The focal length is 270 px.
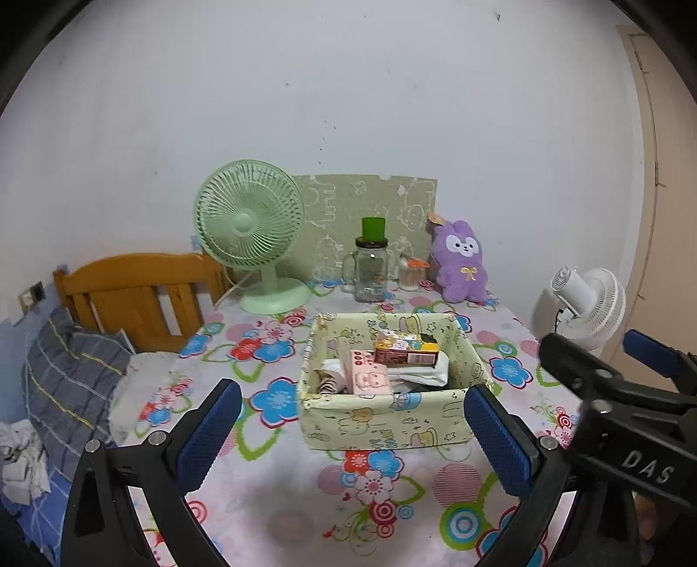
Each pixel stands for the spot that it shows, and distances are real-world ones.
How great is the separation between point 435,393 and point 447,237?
487 millimetres

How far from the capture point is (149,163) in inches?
20.68

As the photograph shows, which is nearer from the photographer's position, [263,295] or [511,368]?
[511,368]

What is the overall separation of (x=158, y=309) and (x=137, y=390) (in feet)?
1.22

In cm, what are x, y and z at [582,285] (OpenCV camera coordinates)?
(67.8, -5.9, 56.9)

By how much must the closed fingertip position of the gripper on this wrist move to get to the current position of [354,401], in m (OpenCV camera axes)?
(0.003, 0.049, 0.093)

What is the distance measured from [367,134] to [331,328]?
0.49m

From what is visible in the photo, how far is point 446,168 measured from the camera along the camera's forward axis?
0.60 m

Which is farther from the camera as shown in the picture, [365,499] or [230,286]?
[230,286]

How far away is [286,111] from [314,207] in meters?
0.27

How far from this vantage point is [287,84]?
48.0 cm

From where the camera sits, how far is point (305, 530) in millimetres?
184

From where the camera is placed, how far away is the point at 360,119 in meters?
0.54

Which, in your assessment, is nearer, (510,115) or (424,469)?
(424,469)

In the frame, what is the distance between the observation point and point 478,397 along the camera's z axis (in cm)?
9.4

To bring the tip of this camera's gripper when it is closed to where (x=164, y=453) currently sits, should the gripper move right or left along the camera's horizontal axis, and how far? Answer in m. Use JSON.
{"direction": "left", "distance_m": 0.055}

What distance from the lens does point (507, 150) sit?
1.862 ft

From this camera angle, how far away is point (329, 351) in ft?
1.23

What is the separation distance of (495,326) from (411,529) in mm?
433

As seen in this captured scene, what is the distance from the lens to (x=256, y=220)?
0.43m

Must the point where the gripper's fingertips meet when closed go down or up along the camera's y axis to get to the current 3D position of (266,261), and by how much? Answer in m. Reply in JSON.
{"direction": "up", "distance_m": 0.118}

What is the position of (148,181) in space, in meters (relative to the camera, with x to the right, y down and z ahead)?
(-0.586, -0.358, 0.548)

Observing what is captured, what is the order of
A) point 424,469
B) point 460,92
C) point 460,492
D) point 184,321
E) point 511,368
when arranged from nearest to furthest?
point 460,492, point 424,469, point 511,368, point 460,92, point 184,321

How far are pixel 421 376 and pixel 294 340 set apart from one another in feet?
0.84

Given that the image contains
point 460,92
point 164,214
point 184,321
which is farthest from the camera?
point 184,321

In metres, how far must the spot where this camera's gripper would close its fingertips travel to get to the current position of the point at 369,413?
0.12

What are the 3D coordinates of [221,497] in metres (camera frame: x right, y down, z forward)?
(-0.137, 0.203, 0.203)
